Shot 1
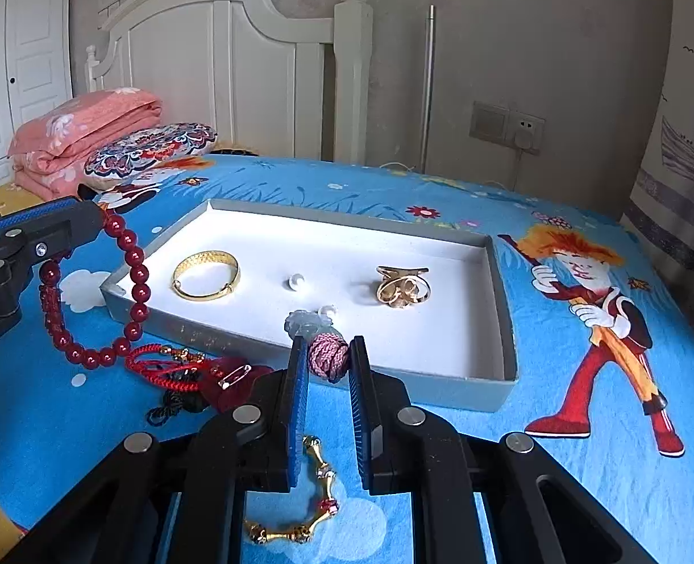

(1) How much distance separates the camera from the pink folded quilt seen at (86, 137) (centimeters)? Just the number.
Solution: 84.0
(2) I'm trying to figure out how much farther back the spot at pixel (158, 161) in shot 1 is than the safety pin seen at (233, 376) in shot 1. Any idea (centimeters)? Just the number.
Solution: 49.3
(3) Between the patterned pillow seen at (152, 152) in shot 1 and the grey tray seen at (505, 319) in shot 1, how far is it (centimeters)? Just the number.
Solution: 78.9
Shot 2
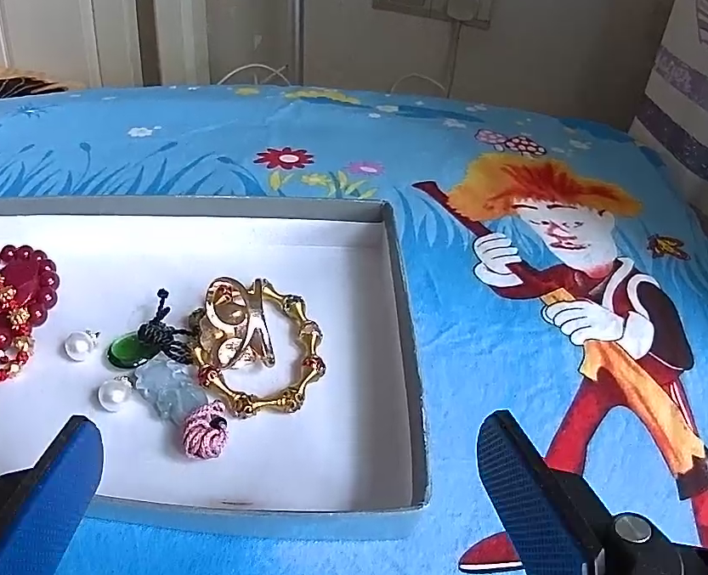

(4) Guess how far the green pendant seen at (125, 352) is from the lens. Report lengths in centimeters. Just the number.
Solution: 22.3
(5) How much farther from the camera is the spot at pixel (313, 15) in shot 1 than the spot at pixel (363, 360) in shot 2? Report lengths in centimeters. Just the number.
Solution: 50.3
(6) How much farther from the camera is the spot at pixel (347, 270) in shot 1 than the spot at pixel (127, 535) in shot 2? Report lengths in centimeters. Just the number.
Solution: 13.5
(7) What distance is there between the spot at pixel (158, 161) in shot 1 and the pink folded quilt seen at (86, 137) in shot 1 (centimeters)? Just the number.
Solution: 49.0
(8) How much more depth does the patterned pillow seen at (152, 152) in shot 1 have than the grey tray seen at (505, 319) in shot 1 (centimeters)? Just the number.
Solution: 45.4
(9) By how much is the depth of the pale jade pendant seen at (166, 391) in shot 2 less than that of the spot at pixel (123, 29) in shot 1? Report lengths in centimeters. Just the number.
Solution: 76.8
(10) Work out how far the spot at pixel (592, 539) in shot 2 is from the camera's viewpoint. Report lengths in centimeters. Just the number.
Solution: 7.1
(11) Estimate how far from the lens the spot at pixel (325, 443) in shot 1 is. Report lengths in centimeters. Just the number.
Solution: 18.0
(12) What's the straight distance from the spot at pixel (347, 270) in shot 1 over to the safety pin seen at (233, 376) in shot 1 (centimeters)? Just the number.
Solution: 14.8
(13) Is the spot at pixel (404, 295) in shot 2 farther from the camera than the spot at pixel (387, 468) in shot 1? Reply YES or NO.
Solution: YES.
